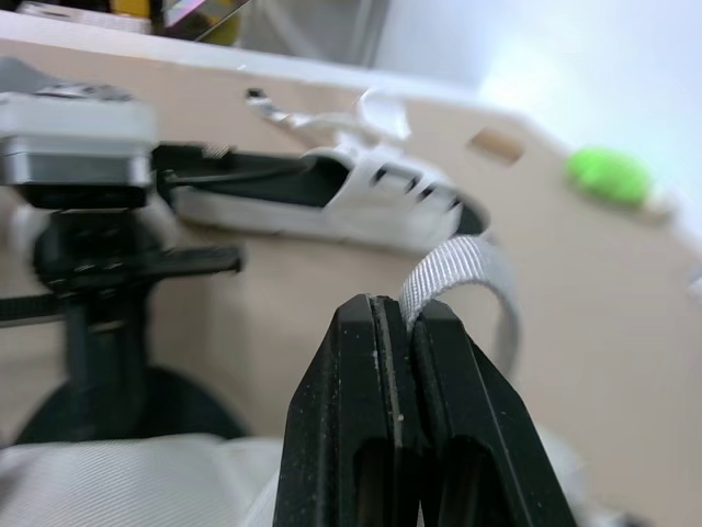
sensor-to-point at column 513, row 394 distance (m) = 0.066
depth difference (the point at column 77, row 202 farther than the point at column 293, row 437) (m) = 0.100
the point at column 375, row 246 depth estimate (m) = 0.328
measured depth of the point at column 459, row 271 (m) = 0.082
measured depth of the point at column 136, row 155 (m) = 0.154
